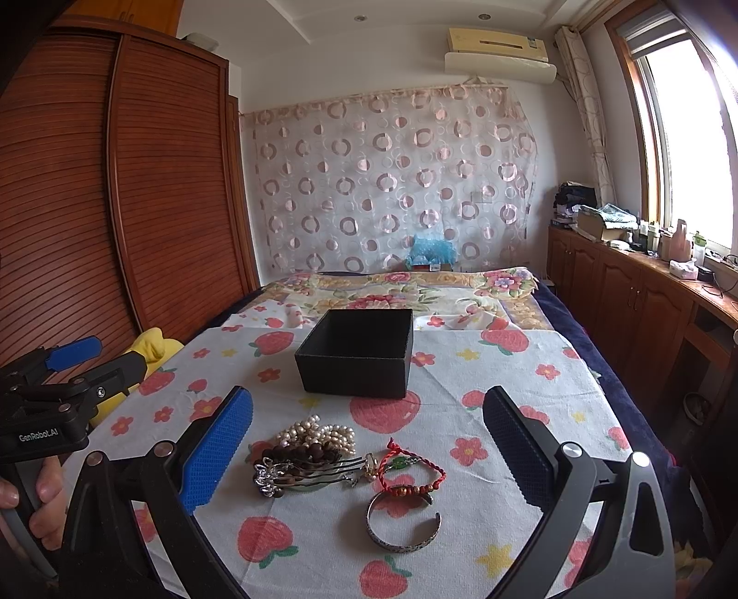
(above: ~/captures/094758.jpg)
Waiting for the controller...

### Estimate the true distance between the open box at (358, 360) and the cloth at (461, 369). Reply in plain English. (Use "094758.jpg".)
Measured point to point, the open box at (358, 360) and the cloth at (461, 369) are 0.5 ft apart.

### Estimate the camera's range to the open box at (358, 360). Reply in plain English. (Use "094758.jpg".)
The camera depth at the open box at (358, 360) is 1.0 ft.

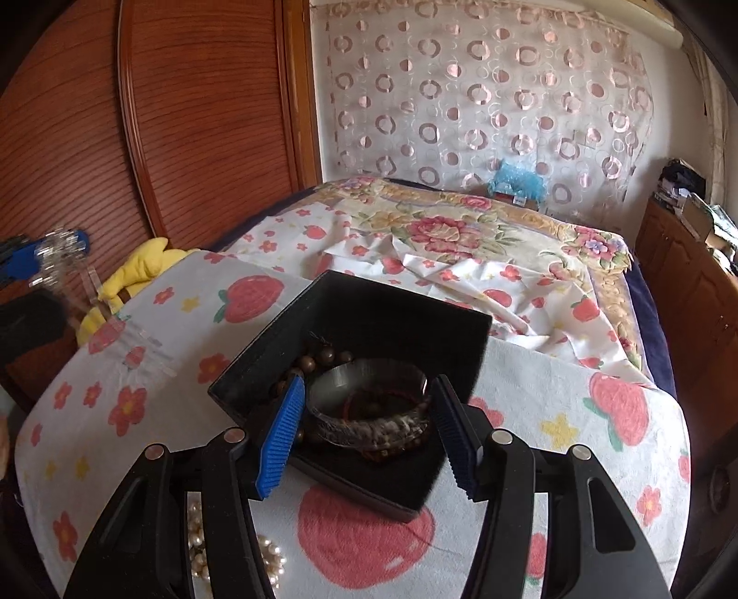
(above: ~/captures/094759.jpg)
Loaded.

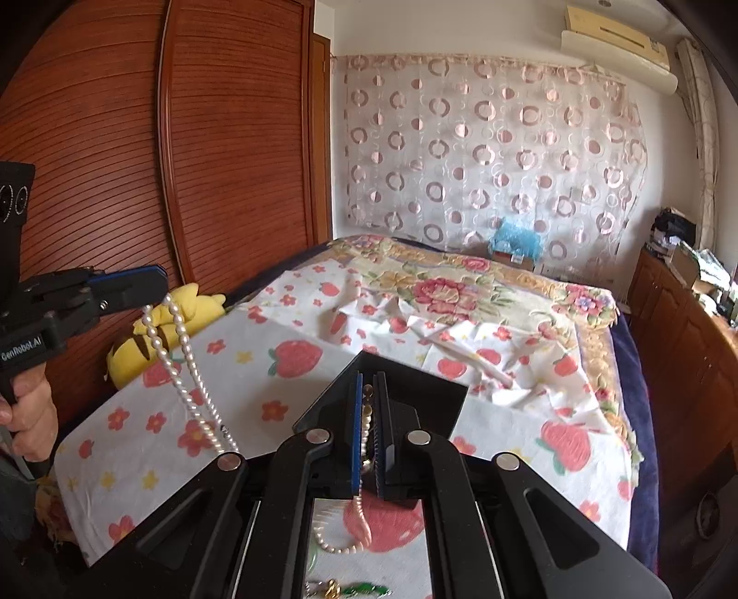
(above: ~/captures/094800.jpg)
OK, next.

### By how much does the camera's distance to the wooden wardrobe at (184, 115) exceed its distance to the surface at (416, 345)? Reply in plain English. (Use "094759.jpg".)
From the viewpoint, the wooden wardrobe at (184, 115) is farther than the surface at (416, 345) by approximately 1.3 ft.

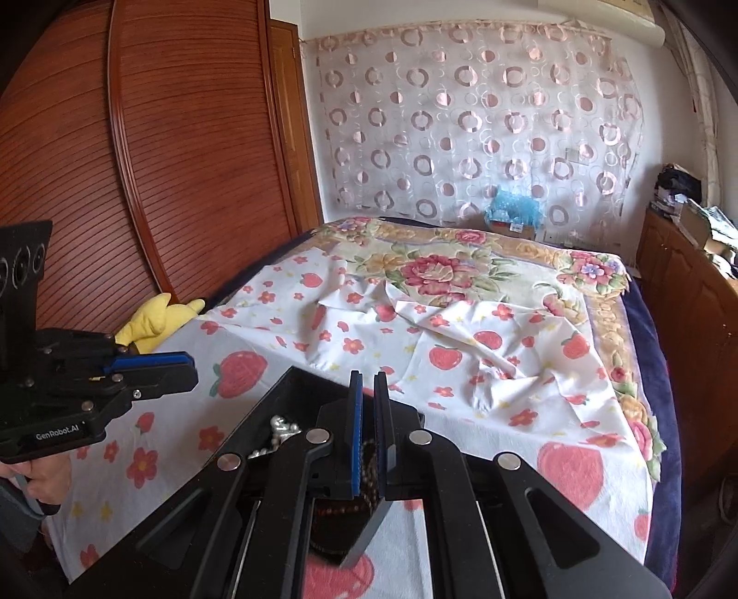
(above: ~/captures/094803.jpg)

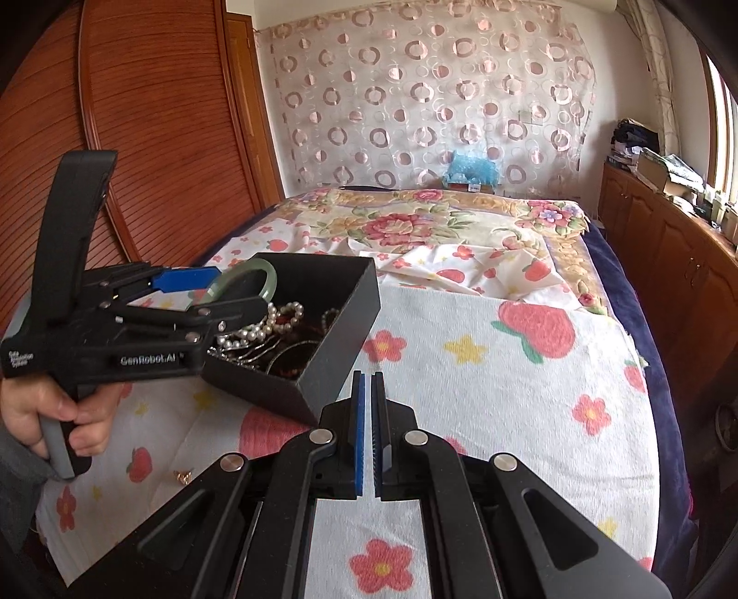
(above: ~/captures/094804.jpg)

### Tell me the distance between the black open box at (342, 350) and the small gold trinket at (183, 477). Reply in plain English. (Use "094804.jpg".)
Between the black open box at (342, 350) and the small gold trinket at (183, 477), the distance is 0.5 ft.

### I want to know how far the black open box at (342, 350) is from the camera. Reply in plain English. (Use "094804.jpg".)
Along the camera's viewing axis, the black open box at (342, 350) is 0.6 ft out.

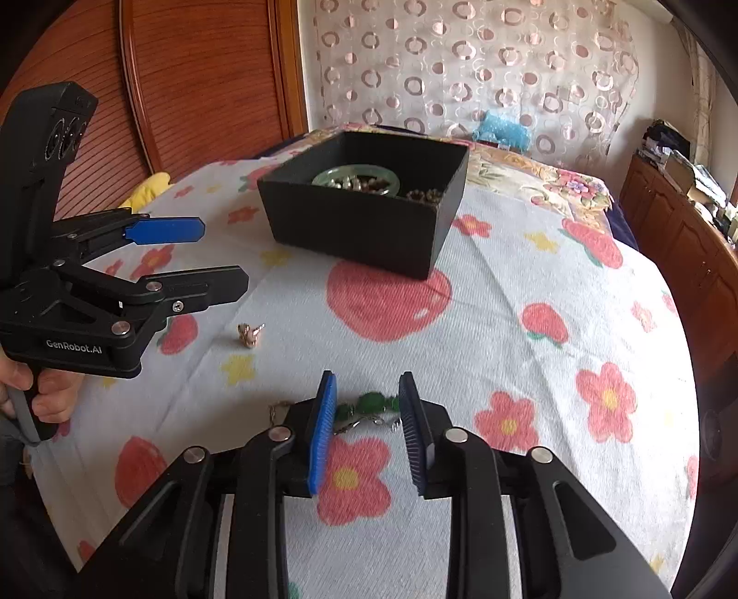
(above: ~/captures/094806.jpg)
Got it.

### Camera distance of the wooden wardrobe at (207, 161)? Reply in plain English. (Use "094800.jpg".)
The wooden wardrobe at (207, 161) appears at a camera distance of 2.5 ft.

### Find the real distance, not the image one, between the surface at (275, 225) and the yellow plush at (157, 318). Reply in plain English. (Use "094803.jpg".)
The distance from the surface at (275, 225) to the yellow plush at (157, 318) is 2.6 ft.

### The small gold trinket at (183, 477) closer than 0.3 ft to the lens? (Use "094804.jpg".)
No.

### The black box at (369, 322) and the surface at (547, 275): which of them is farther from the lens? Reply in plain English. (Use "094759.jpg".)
Of the black box at (369, 322) and the surface at (547, 275), the one farther from the camera is the surface at (547, 275).

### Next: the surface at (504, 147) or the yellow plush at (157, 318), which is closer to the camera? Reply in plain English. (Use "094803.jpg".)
Of the surface at (504, 147) and the yellow plush at (157, 318), the one in front from the camera's view is the yellow plush at (157, 318).

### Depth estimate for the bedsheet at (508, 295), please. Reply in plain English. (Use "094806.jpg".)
Measured from the camera, the bedsheet at (508, 295) is 0.6 ft away.

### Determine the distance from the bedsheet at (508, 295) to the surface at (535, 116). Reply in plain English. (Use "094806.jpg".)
In the real scene, the bedsheet at (508, 295) and the surface at (535, 116) are separated by 6.5 ft, point to point.

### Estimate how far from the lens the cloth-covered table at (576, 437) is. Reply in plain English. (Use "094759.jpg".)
In camera coordinates, the cloth-covered table at (576, 437) has a depth of 0.5 ft.

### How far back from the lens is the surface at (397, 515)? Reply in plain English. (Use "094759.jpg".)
The surface at (397, 515) is at a depth of 0.4 ft.

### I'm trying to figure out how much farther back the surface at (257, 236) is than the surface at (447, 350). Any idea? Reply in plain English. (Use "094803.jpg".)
Along the depth axis, the surface at (257, 236) lies beyond the surface at (447, 350) by 1.5 ft.

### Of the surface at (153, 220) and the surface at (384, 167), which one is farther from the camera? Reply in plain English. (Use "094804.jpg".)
Depth comparison of the surface at (384, 167) and the surface at (153, 220): the farther is the surface at (384, 167).

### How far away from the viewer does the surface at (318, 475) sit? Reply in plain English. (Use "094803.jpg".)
From where the picture was taken, the surface at (318, 475) is about 0.2 ft away.

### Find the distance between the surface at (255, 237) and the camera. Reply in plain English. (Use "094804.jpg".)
The camera is separated from the surface at (255, 237) by 3.3 ft.

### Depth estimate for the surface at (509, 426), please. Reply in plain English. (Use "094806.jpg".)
From the lens, the surface at (509, 426) is about 0.4 ft away.

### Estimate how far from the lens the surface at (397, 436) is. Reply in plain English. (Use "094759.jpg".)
The distance from the camera to the surface at (397, 436) is 0.3 ft.

